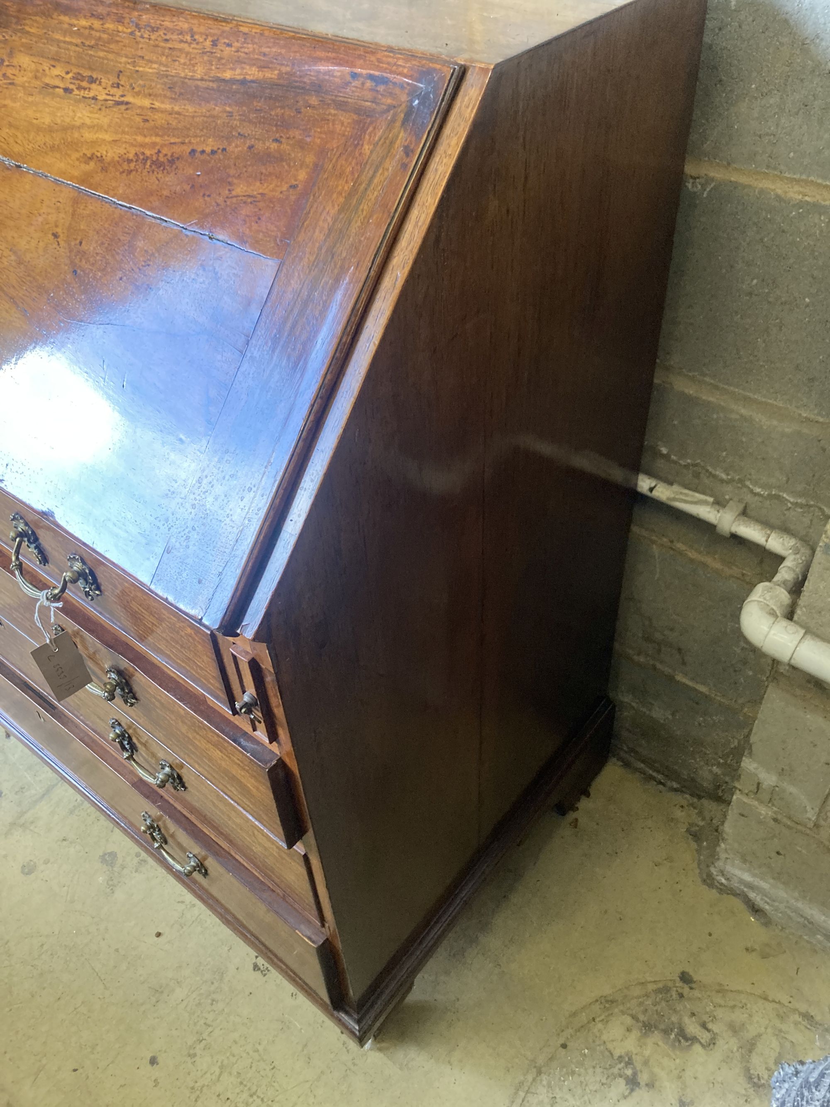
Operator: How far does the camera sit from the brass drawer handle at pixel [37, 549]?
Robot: 91.0 cm
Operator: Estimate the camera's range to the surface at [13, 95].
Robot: 87.4 cm
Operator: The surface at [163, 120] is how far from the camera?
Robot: 78.7 cm
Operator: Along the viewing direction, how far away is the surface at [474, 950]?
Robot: 124.5 cm
